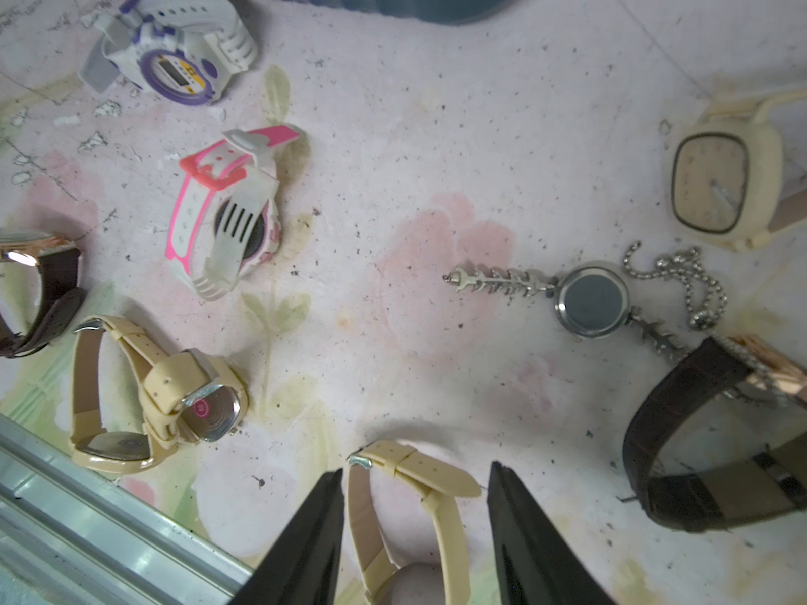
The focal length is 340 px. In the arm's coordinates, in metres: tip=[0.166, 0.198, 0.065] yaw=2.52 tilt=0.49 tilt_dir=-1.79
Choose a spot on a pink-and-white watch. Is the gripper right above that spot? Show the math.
Pink-and-white watch: pixel (231, 181)
Where the gripper would land: (440, 417)
Offset right in the picture: about -0.075 m
Offset up in the picture: about 0.089 m
Picture right, in the arm's axes = (cos(yaw), sin(yaw)) = (cos(2.52), sin(2.52)) = (-0.813, 0.582)
Picture up, in the arm's axes = (-sin(yaw), cos(yaw)) = (-0.582, -0.813)
Move = offset right * picture right + offset up * picture up = -0.075 * (-0.813, 0.582) + 0.089 * (-0.582, -0.813) = (0.009, -0.116) m
Goal = tip + move = (0.166, 0.198) + (0.009, -0.116) = (0.175, 0.082) m
Distance to move = sqrt(0.009^2 + (-0.116)^2) = 0.116 m
Lined up (within 0.02 m)? 0.116 >= 0.02, so no
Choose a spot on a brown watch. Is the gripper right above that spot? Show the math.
Brown watch: pixel (766, 486)
Where the gripper would land: (440, 417)
Offset right in the picture: about 0.109 m
Offset up in the picture: about -0.007 m
Picture right, in the arm's axes = (cos(yaw), sin(yaw)) = (cos(2.52), sin(2.52)) = (-0.813, 0.582)
Picture up, in the arm's axes = (-sin(yaw), cos(yaw)) = (-0.582, -0.813)
Move = offset right * picture right + offset up * picture up = 0.109 * (-0.813, 0.582) + (-0.007) * (-0.582, -0.813) = (-0.085, 0.069) m
Goal = tip + move = (0.166, 0.198) + (-0.085, 0.069) = (0.081, 0.267) m
Distance to move = sqrt((-0.085)^2 + 0.069^2) = 0.109 m
Lined up (within 0.02 m)? 0.109 >= 0.02, so no
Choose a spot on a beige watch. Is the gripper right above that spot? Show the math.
Beige watch: pixel (208, 383)
Where the gripper would land: (440, 417)
Offset right in the picture: about -0.082 m
Offset up in the picture: about 0.019 m
Picture right, in the arm's axes = (cos(yaw), sin(yaw)) = (cos(2.52), sin(2.52)) = (-0.813, 0.582)
Picture up, in the arm's axes = (-sin(yaw), cos(yaw)) = (-0.582, -0.813)
Move = offset right * picture right + offset up * picture up = -0.082 * (-0.813, 0.582) + 0.019 * (-0.582, -0.813) = (0.056, -0.063) m
Goal = tip + move = (0.166, 0.198) + (0.056, -0.063) = (0.222, 0.135) m
Distance to move = sqrt(0.056^2 + (-0.063)^2) = 0.084 m
Lined up (within 0.02 m)? 0.084 >= 0.02, so no
